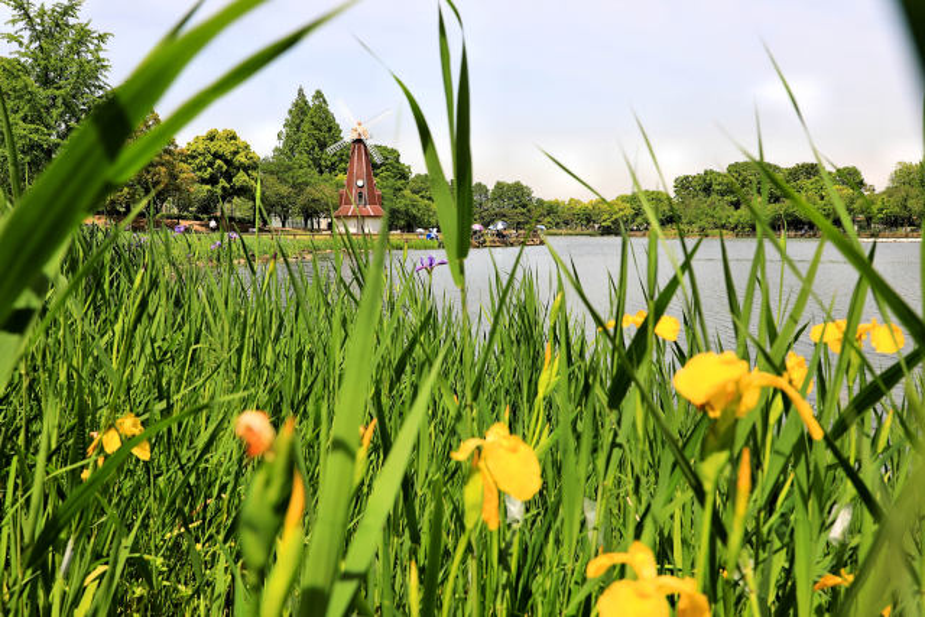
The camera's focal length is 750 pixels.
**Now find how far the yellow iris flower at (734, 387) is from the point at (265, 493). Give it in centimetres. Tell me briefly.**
Around 27.3 centimetres, point to point.

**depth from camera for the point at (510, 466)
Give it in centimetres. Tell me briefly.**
Somewhere near 44.2 centimetres.

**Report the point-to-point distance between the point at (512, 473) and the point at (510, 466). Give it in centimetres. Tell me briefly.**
Roughly 0.4 centimetres.

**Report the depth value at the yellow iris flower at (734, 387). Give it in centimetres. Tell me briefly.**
43.7 centimetres or so.

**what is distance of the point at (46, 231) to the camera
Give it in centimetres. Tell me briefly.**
About 40.3 centimetres.

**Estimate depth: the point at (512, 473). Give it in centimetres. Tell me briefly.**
Close to 44.1 centimetres.

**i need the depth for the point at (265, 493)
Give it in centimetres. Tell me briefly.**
Roughly 41.1 centimetres from the viewpoint.

